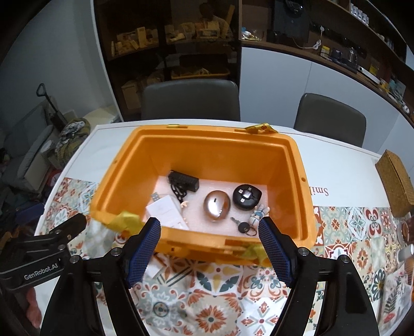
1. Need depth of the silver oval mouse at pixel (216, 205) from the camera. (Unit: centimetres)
Roughly 29.1 cm.
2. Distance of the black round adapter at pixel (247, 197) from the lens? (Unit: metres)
Roughly 0.301 m.
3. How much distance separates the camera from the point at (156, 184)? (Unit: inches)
Roughly 14.2 in.
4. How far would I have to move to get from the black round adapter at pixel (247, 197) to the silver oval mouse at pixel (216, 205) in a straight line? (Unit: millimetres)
Roughly 62 mm.
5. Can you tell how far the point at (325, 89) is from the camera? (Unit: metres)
Roughly 0.647 m.
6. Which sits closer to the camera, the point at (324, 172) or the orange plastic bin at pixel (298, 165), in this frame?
The orange plastic bin at pixel (298, 165).
